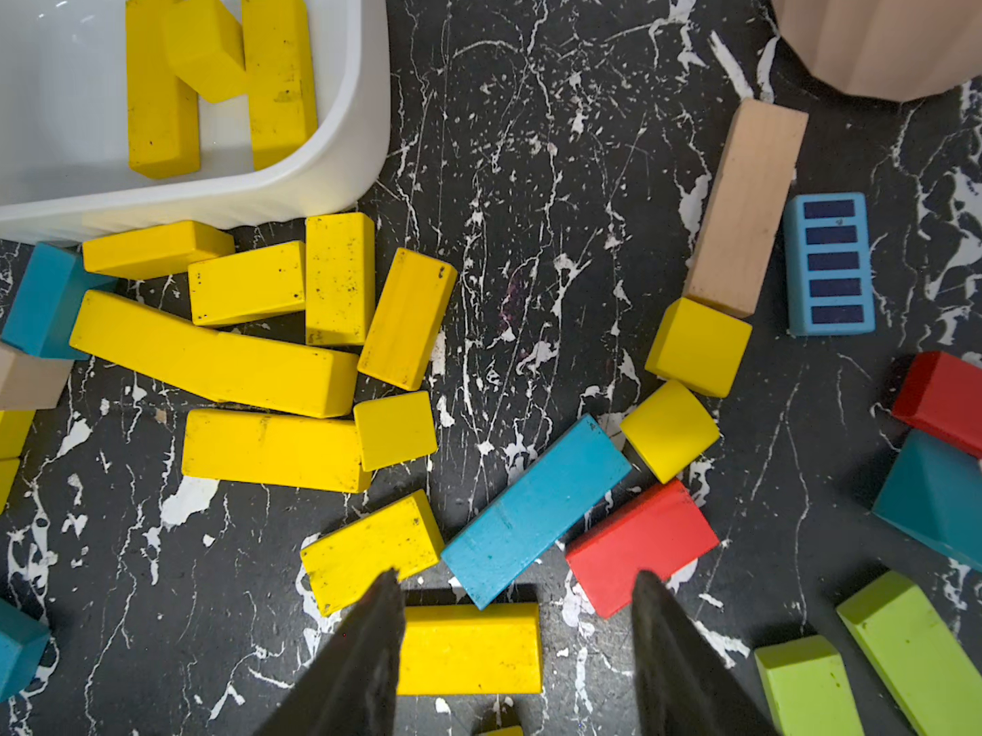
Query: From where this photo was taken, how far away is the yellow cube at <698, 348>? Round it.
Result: 19 cm.
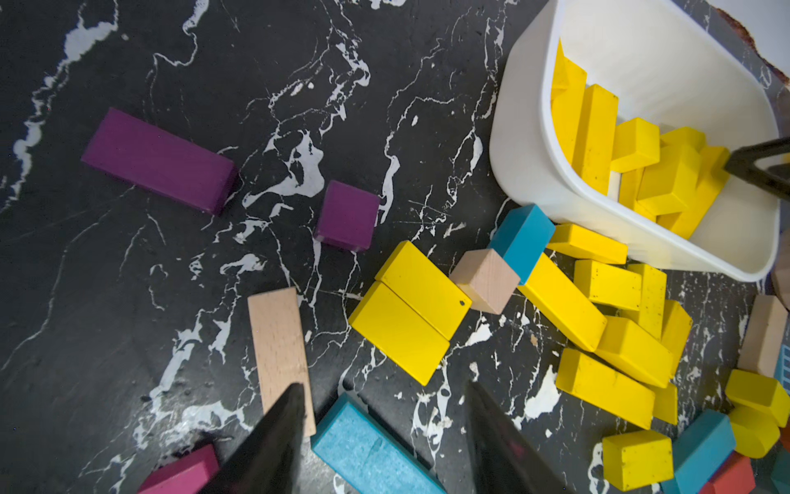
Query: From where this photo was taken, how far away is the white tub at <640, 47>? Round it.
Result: 22 cm.
